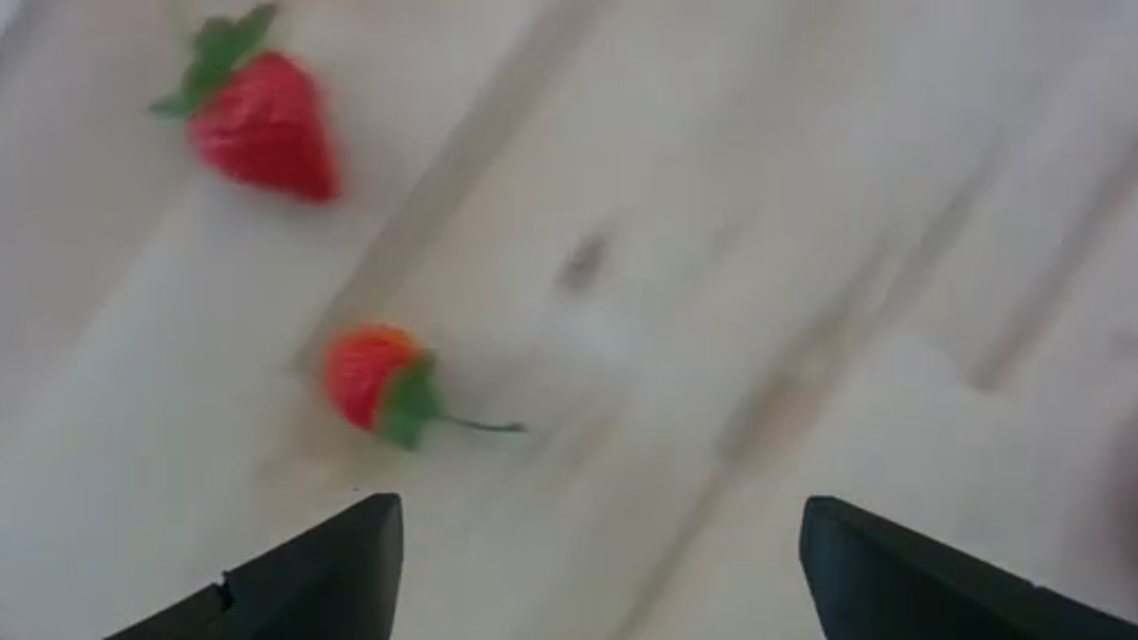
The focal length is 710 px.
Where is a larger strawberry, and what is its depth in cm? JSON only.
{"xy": [244, 99], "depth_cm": 14.9}
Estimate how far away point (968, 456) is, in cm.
22.0
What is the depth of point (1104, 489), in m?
0.230
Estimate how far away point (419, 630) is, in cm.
19.7
